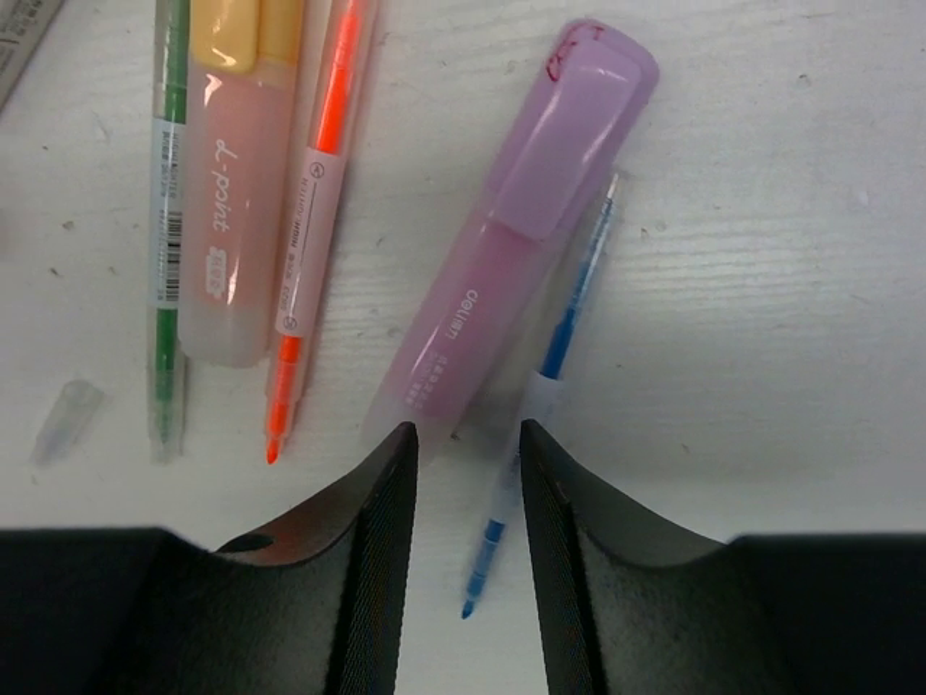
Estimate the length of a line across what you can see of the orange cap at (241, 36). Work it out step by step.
Physical size ≈ 2.3 cm
Edge pixels: (190, 36), (300, 36)
Apparent size = 300 - 190 = 110 px
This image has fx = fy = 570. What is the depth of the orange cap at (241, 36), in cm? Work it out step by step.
Depth = focal length × physical size / apparent size = 570 × 2.3 / 110 = 11.9 cm
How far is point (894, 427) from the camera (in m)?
0.153
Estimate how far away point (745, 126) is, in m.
0.131
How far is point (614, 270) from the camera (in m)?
0.145
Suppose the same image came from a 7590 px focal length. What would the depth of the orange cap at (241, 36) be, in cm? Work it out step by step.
Depth = focal length × physical size / apparent size = 7590 × 2.3 / 110 = 158.7 cm
